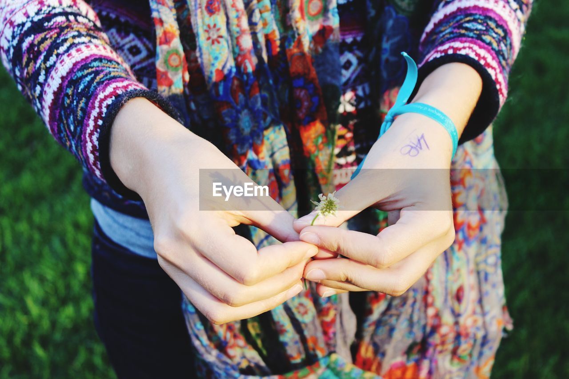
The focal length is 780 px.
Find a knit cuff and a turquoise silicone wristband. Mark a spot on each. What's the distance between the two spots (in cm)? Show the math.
Knit cuff: at (106, 135), depth ≈ 50.8 cm
Turquoise silicone wristband: at (414, 109), depth ≈ 53.8 cm
Offset in the image plane ≈ 20.6 cm
Depth offset = 53.8 - 50.8 = 3.0 cm
Total distance = √(offset in the image plane² + depth offset²) = √(20.6² + 3.0²) = 20.8 cm
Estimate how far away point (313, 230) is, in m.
0.51
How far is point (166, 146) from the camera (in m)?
0.50
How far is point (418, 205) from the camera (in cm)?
51.6
